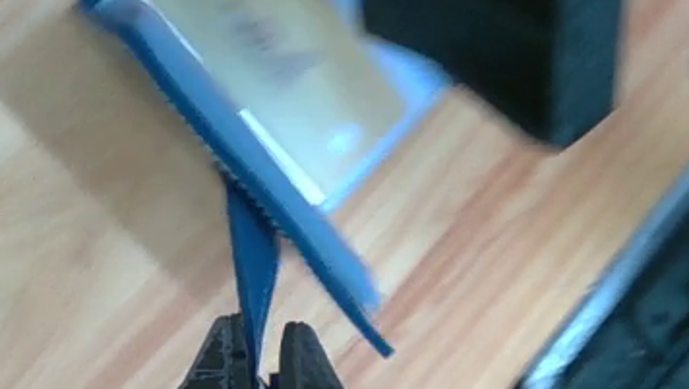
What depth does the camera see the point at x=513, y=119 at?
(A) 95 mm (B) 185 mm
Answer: B
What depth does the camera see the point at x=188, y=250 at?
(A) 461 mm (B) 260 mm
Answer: B
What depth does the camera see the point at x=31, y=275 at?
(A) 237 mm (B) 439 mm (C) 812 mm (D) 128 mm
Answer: A
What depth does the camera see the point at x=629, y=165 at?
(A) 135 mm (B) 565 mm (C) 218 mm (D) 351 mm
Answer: D
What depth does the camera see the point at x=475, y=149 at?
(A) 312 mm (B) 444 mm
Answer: A
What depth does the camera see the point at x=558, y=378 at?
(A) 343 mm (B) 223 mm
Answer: A
